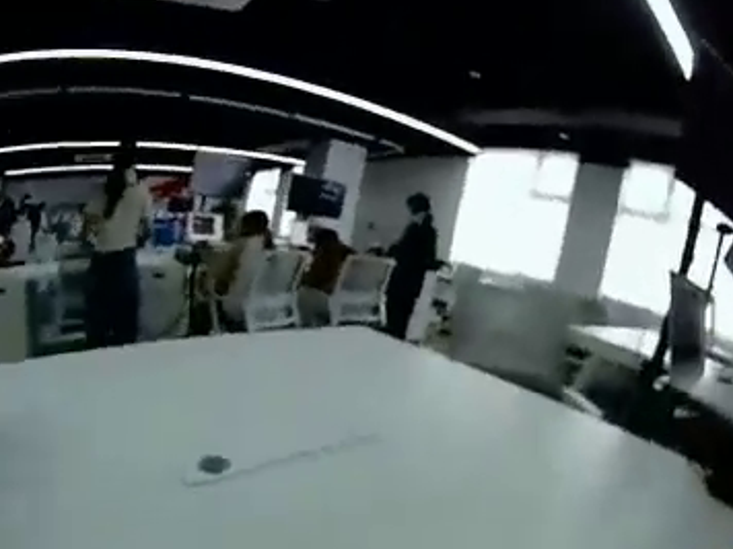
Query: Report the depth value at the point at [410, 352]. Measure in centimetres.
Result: 107.1 centimetres.
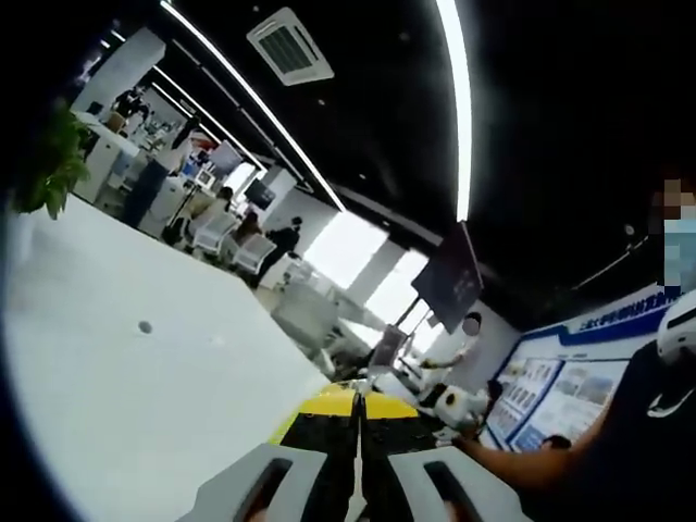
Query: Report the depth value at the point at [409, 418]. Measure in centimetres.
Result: 7.7 centimetres.
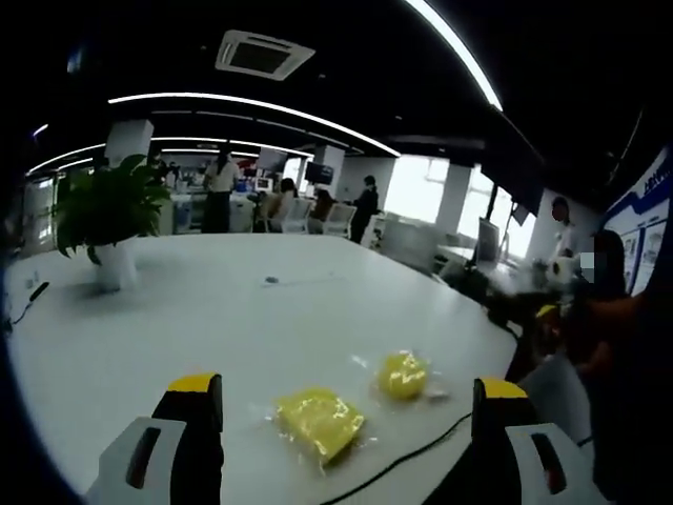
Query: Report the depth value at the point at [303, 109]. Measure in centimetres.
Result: 317.7 centimetres.
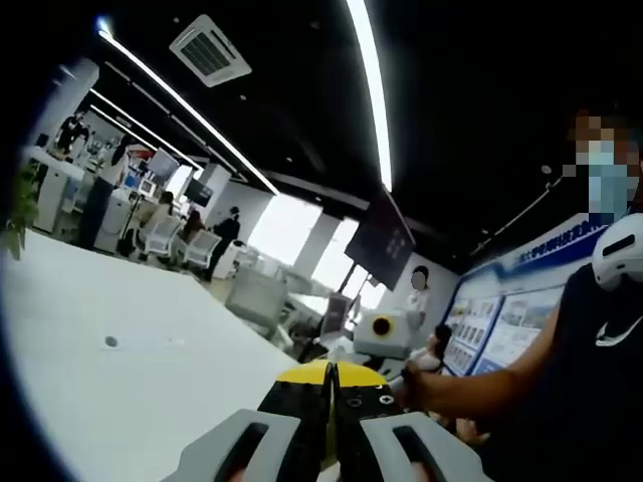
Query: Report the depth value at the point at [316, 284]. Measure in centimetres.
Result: 468.8 centimetres.
